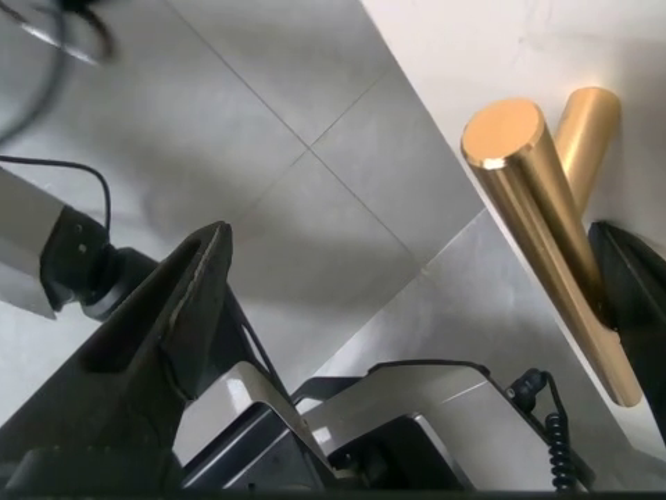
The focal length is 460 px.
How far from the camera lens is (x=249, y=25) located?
51.2cm

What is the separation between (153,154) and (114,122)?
0.05m

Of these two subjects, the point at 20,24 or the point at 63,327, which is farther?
the point at 63,327

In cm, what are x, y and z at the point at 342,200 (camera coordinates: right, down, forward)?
(1.6, -7.6, 70.3)

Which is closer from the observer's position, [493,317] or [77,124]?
[77,124]

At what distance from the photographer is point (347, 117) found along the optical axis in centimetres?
61.7

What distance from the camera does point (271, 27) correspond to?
1.702ft

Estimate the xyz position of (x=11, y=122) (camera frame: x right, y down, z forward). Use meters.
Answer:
(-0.338, -0.135, 0.514)

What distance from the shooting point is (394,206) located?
2.431 feet

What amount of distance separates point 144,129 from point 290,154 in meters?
0.18

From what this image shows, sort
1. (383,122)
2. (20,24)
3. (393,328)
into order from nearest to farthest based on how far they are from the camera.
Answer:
(20,24)
(383,122)
(393,328)

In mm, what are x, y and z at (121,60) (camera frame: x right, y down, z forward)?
(-222, -201, 503)

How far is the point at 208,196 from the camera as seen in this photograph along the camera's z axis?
24.91 inches

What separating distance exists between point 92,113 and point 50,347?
346 mm

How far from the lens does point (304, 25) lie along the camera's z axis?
527mm

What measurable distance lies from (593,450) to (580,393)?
81mm

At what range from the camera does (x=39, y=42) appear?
0.47 m

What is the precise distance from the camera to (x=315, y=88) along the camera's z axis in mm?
579

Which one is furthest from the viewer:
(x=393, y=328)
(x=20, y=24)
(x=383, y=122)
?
(x=393, y=328)

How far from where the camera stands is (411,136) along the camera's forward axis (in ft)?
2.19

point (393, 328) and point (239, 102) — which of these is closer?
point (239, 102)

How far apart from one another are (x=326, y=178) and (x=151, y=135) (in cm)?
23.4

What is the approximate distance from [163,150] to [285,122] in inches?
6.01
